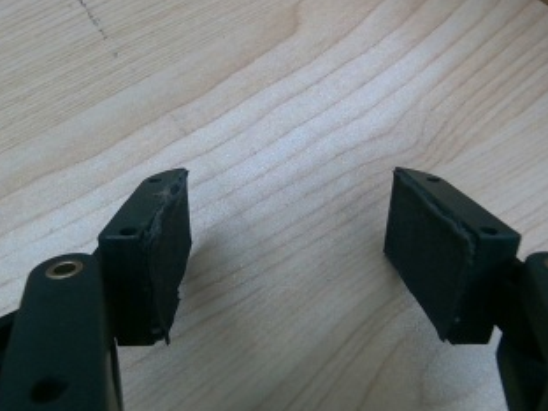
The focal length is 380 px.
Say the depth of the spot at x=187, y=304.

The depth is 102 mm.

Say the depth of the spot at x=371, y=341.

The depth is 98 mm.

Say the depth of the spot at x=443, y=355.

The depth is 96 mm.

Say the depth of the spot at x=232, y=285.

The depth is 104 mm.

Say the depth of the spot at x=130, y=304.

The depth is 71 mm.

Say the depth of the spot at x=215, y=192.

The depth is 116 mm.

